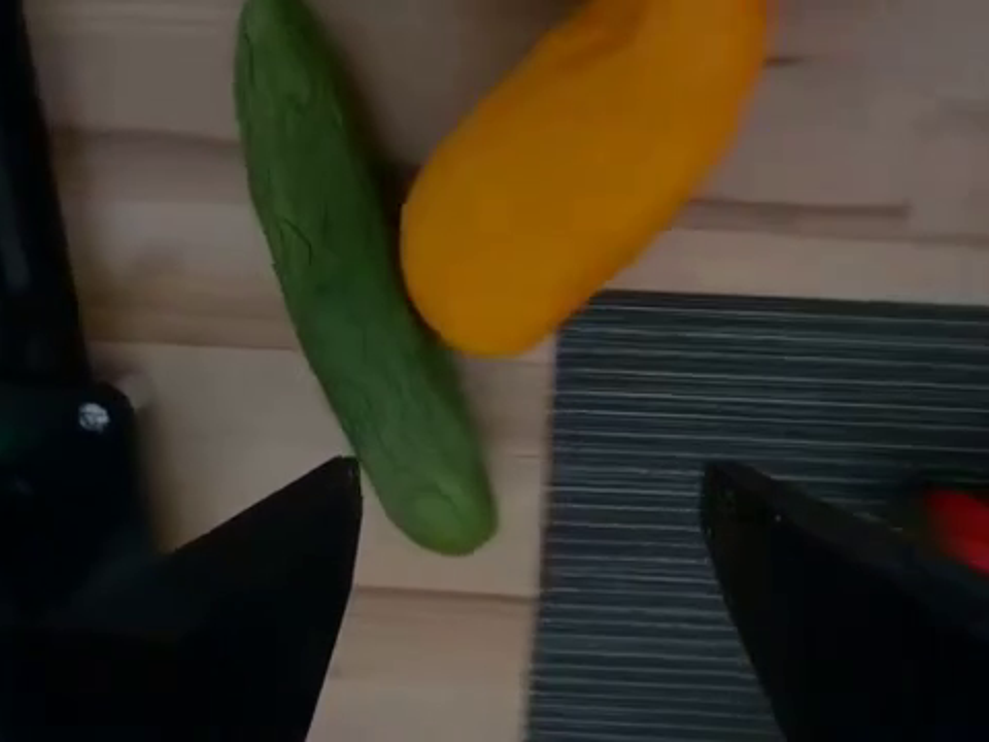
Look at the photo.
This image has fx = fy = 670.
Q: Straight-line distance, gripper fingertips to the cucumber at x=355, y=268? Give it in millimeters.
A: approx. 91 mm
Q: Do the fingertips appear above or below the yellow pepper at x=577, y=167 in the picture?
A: below
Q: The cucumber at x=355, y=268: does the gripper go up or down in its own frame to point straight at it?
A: up
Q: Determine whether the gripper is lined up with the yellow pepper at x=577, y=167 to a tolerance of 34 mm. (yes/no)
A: no
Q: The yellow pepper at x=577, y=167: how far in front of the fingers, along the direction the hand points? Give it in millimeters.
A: approx. 58 mm
